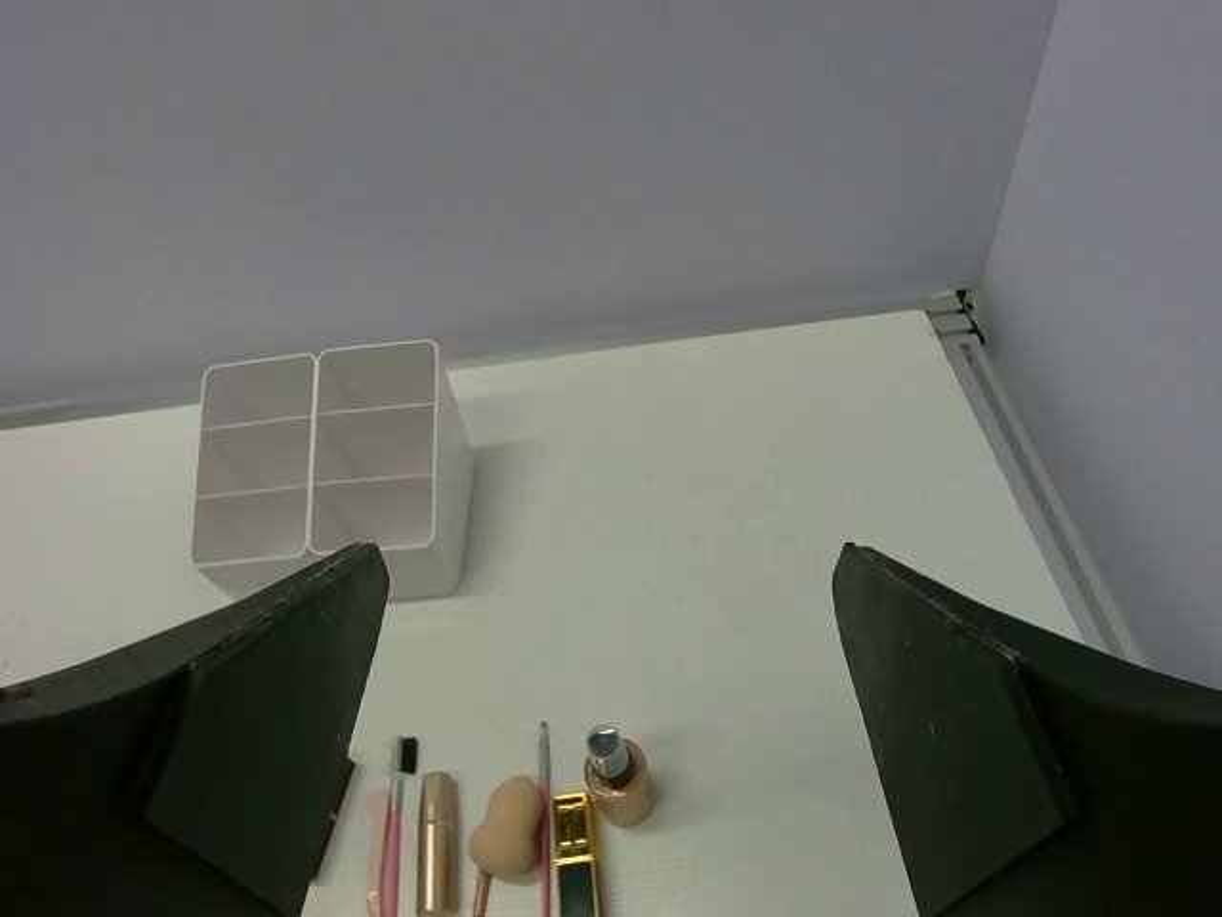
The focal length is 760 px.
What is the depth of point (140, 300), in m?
0.72
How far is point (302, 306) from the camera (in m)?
0.73
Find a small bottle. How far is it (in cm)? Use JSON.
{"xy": [617, 768], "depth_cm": 40.2}
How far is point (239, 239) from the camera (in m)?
0.67
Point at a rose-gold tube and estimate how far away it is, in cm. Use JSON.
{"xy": [440, 801], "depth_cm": 46.4}
